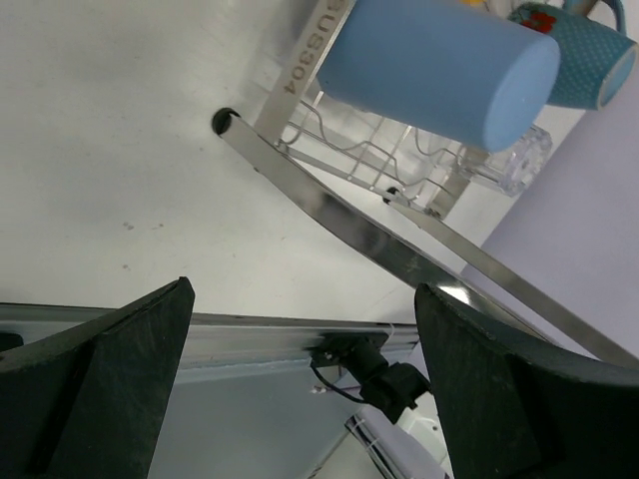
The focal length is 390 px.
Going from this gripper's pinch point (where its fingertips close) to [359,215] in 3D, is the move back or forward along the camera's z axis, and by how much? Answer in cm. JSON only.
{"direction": "forward", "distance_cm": 7.3}

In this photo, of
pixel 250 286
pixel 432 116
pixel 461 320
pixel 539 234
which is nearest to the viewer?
pixel 461 320

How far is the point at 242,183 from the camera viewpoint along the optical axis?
35.5cm

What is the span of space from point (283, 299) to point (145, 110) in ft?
0.965

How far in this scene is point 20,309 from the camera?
0.294m

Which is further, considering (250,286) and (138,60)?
(250,286)

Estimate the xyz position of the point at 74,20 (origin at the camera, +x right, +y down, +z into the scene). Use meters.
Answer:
(-0.137, -0.125, 0.217)

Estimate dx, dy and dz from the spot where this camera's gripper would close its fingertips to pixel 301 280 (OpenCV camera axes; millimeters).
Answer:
(-16, 32, 351)

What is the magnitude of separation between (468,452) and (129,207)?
28.7 cm

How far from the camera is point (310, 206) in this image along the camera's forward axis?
0.779ft

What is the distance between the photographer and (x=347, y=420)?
964 millimetres

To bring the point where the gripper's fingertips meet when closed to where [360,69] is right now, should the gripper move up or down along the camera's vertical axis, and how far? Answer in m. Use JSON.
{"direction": "up", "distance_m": 0.122}

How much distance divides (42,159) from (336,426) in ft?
2.931

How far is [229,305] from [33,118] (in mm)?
267

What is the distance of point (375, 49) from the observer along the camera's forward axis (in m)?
0.224

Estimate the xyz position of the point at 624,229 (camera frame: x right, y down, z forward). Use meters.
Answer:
(0.572, -0.024, 0.722)

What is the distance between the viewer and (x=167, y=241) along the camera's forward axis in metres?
0.342

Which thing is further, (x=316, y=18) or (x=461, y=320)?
(x=316, y=18)

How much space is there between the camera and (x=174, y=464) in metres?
0.574

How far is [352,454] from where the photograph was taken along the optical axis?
1.038 metres

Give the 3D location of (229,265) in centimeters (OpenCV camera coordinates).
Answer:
(-9.2, 2.5, 40.6)

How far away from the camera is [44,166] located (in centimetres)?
25.0

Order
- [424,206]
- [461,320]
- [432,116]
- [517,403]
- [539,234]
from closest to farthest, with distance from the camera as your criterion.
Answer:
[517,403]
[461,320]
[432,116]
[424,206]
[539,234]

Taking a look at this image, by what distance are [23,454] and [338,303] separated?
1.764 feet

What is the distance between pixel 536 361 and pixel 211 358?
45.5cm

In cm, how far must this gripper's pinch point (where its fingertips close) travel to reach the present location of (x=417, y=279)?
9.3

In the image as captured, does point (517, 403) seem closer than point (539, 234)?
Yes
